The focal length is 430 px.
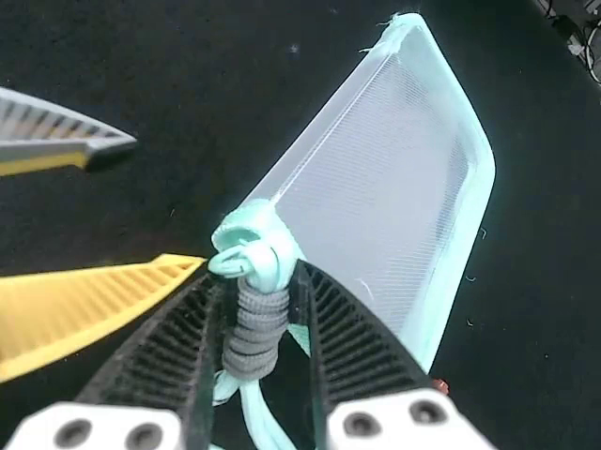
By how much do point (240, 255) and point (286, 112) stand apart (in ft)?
0.612

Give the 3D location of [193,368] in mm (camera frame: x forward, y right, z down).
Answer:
(88, -21, 31)

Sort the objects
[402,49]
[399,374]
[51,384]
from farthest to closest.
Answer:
[402,49]
[51,384]
[399,374]

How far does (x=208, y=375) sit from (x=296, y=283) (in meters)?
0.038

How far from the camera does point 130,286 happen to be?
0.405ft

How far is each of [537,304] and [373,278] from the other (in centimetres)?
13.4

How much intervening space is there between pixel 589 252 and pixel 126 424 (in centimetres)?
36.2

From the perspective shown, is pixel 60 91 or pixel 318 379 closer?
pixel 318 379

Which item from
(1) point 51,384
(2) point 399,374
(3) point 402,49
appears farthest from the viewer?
(3) point 402,49

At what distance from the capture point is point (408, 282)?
0.936ft

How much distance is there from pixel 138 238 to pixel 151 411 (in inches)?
7.63

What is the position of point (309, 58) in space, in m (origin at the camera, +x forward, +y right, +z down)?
(0.299, 0.010, -0.113)

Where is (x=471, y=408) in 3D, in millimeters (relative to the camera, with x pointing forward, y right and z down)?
(289, 119, 128)

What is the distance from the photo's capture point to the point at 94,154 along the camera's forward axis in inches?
5.26

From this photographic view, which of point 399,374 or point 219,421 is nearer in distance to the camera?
point 399,374

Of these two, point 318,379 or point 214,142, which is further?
point 214,142

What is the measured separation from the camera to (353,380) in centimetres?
8.6

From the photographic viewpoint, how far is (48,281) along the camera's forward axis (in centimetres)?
10.7

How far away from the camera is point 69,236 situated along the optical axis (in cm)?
24.8

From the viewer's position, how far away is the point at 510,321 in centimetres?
30.5

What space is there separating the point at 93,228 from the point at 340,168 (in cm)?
15.5

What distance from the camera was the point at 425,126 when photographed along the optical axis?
304 millimetres

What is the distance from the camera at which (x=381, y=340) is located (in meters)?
0.095
